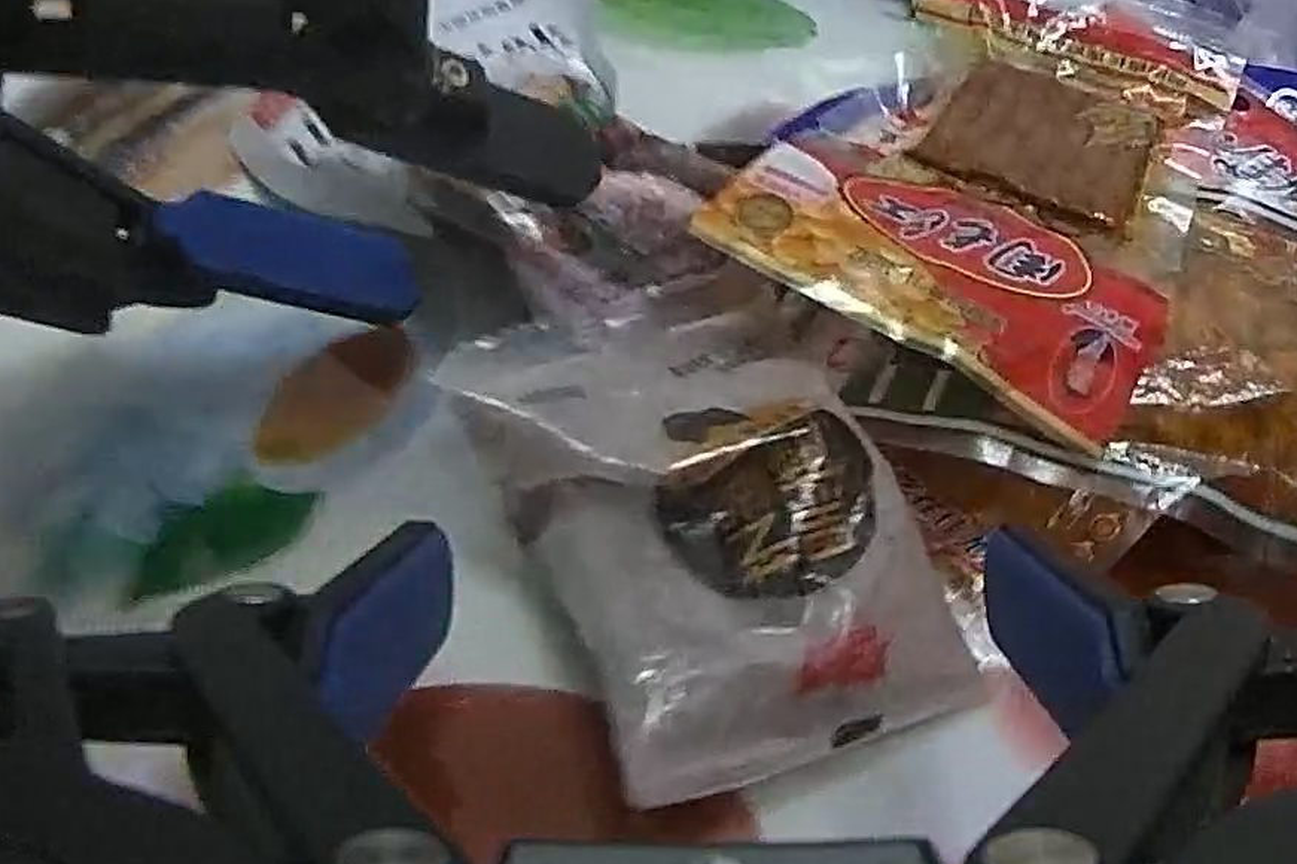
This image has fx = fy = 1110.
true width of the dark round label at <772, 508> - 3.9cm
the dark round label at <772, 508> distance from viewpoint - 19.2cm
